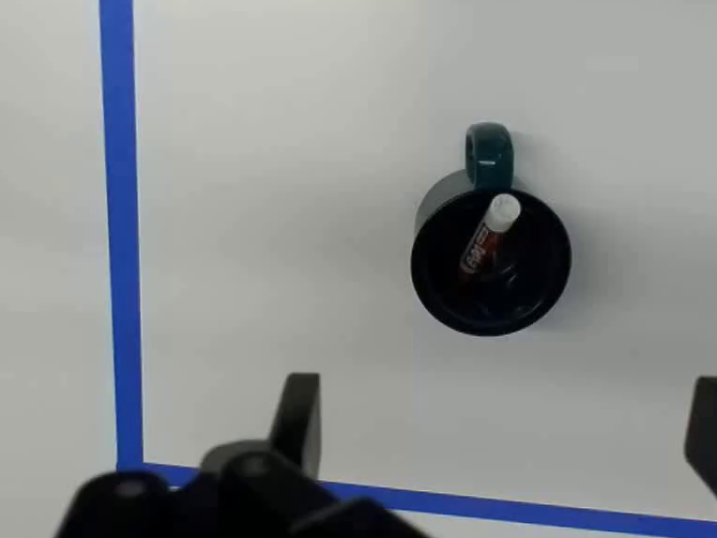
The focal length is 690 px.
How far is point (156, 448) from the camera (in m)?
0.63
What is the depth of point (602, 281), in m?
0.55
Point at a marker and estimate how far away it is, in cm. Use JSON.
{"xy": [486, 238], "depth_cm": 44.7}
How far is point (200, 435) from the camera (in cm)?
62.0
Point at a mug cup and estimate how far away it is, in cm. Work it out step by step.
Location: (491, 326)
Endpoints: (411, 278), (542, 200)
Apparent span = sqrt((542 - 411)^2 + (278 - 200)^2) = 152 px
Physical span ≈ 9.6 cm
Distance from the camera = focal length * physical span / apparent span = 690 * 9.6 / 152 = 43.6 cm
